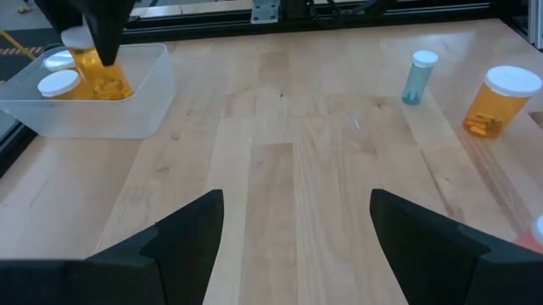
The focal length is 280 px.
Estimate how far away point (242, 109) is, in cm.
37.0
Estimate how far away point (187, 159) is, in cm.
31.8
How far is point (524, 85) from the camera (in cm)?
25.7
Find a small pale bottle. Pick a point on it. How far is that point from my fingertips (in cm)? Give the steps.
Where the fingertips would meet: at (299, 203), depth ≈ 11.0 cm
Small pale bottle: at (425, 58), depth ≈ 30.9 cm
Forward = object depth - fingertip depth = 30.9 - 11.0 = 19.9 cm
Right of the fingertips ≈ 16.2 cm
Down from the fingertips ≈ -12.9 cm
Total distance = √(forward² + right² + down²) = √(19.9² + 16.2² + (-12.9)²) = 28.7 cm
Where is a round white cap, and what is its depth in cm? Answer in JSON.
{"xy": [63, 80], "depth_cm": 32.6}
